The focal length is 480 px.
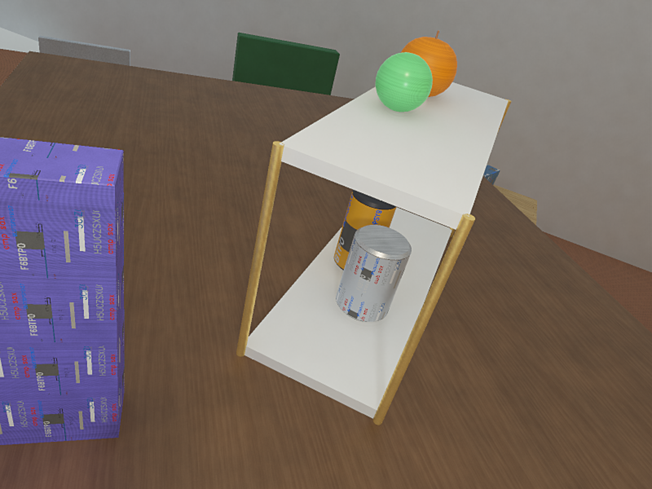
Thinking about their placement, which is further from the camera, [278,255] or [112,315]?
[278,255]

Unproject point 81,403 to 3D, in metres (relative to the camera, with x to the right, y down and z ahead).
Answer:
(-0.208, 0.135, 0.412)

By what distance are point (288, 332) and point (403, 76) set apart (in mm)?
326

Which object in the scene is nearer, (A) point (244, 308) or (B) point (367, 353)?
(A) point (244, 308)

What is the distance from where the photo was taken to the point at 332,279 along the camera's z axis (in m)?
0.698

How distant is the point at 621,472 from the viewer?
1.794 feet

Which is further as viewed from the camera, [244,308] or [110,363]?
[244,308]

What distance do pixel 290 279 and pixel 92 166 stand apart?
0.409 meters

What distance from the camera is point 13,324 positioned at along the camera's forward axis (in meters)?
0.350

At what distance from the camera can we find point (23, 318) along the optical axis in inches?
13.72

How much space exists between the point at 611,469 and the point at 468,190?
0.377m

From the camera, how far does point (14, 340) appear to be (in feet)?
1.175

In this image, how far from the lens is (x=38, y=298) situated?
342mm

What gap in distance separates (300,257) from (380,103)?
0.883 feet

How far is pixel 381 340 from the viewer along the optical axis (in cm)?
61.7

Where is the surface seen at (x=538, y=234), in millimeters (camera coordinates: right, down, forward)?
(444, -21, 1015)

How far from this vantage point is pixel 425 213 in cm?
40.2

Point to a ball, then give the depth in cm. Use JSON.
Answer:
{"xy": [403, 81], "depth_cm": 54.2}

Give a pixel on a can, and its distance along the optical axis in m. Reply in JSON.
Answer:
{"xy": [372, 272], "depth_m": 0.591}
